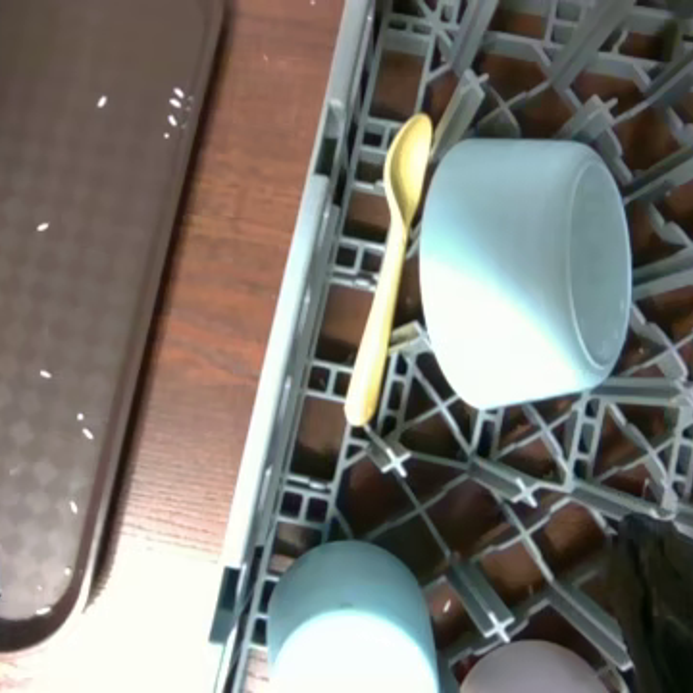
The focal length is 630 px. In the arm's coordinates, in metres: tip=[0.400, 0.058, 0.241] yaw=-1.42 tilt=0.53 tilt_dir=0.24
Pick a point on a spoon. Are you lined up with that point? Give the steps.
Spoon: pixel (407, 156)
Going straight down, the gripper lands at: (314, 455)
Error right in the image ~ 0.047 m
Error up in the image ~ 0.152 m
Image right, in the arm's axes = (cos(yaw), sin(yaw)) = (cos(-1.42), sin(-1.42)) = (0.150, -0.989)
Image up, in the arm's axes = (-sin(yaw), cos(yaw)) = (0.989, 0.150)
Move = error right * image right + error up * image up = 0.047 * (0.150, -0.989) + 0.152 * (0.989, 0.150) = (0.157, -0.024) m
New position = tip + move = (0.400, 0.058) + (0.157, -0.024) = (0.557, 0.034) m
Length of the move = sqrt(0.157**2 + (-0.024)**2) = 0.159 m
Lined up (within 0.02 m)? 0.159 >= 0.02, so no
